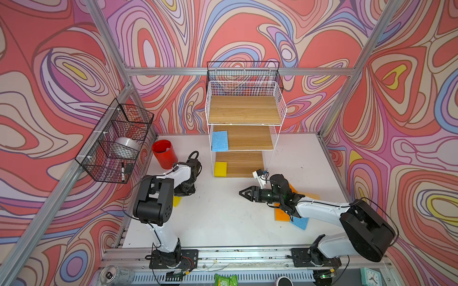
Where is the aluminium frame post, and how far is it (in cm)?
(387, 11), 74.0 cm
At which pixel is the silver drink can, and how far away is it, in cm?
(114, 275), 58.6 cm
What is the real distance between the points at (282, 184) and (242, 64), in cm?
66.6
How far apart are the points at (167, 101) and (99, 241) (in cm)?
78.6
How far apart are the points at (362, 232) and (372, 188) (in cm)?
52.2
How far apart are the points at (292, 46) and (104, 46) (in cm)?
88.2
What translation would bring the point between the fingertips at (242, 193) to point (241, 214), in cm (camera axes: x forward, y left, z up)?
5.1, 0.3, -11.8
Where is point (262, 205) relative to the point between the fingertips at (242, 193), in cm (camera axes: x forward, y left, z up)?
8.0, -11.1, -8.4
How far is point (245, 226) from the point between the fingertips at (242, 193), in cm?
16.5
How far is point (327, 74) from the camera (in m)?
0.978
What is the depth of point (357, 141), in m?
0.924
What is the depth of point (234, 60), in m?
0.918
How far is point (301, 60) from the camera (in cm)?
91.8
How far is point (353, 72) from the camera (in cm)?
93.0
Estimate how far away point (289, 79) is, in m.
1.003
